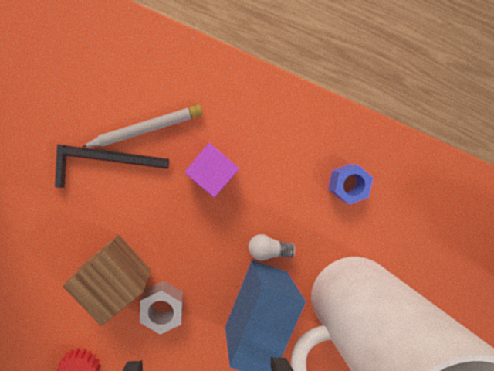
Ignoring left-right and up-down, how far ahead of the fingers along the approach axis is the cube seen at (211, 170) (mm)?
75 millimeters
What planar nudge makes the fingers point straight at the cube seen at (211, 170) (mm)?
right 5 millimeters and up 88 millimeters
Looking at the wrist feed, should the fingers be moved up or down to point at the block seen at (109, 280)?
up
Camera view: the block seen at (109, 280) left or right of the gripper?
left
